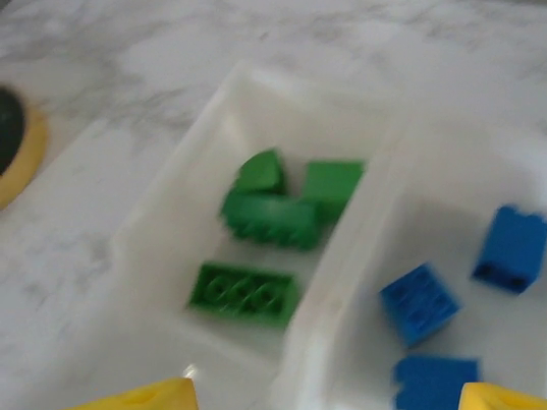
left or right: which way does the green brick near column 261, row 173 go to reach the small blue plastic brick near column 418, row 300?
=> right
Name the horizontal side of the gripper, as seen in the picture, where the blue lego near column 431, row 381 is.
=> right
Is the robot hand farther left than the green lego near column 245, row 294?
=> nope
